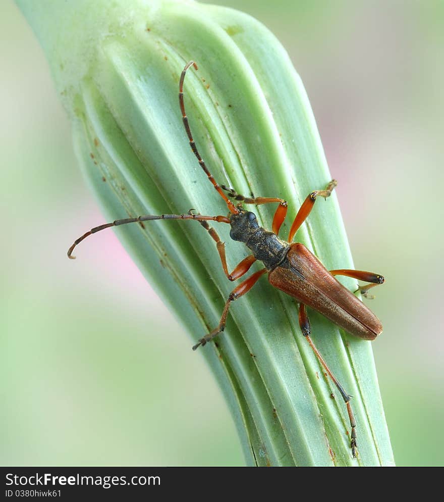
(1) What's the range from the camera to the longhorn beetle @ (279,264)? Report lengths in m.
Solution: 0.038 metres
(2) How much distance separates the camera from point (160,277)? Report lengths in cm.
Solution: 3.8 centimetres
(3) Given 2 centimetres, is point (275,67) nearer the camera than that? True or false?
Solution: False
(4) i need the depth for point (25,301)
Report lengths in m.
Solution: 0.049 metres
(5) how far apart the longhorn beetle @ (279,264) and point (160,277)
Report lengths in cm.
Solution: 0.7 centimetres
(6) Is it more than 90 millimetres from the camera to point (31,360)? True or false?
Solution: False
